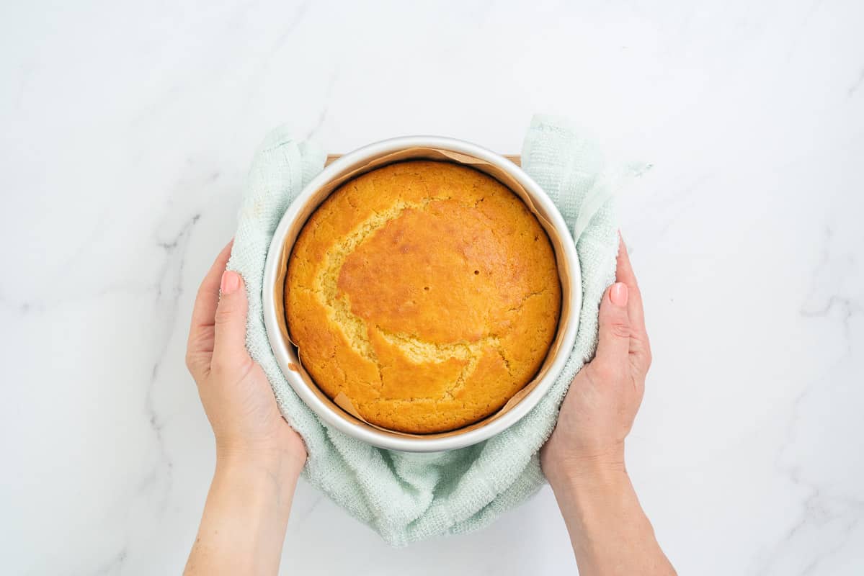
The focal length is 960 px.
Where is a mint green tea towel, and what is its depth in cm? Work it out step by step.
Position in the image: (456, 472)
Opposite edges: (383, 538), (535, 117)
Size in the image = √((535 − 383)² + (538 − 117)²) = 448 px
True size ≈ 32.1 cm
Depth = focal length × true size / size in the image = 960 × 32.1 / 448 = 68.8 cm
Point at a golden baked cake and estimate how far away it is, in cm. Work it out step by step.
Position in the image: (422, 295)
Opposite edges: (285, 285), (560, 306)
Size in the image = √((560 − 285)² + (306 − 285)²) = 276 px
True size ≈ 18.4 cm
Depth = focal length × true size / size in the image = 960 × 18.4 / 276 = 64.0 cm
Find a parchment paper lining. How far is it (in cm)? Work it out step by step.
Position in the image: (439, 155)
Opposite edges: (281, 272), (579, 288)
Size in the image = √((579 − 281)² + (288 − 272)²) = 298 px
True size ≈ 20.4 cm
Depth = focal length × true size / size in the image = 960 × 20.4 / 298 = 65.7 cm
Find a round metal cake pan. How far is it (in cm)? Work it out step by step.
Position in the image: (374, 161)
Opposite edges: (283, 371), (550, 203)
Size in the image = √((550 − 283)² + (371 − 203)²) = 315 px
True size ≈ 21.4 cm
Depth = focal length × true size / size in the image = 960 × 21.4 / 315 = 65.2 cm
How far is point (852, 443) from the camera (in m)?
0.77
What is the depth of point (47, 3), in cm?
79.4
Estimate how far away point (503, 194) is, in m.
0.66
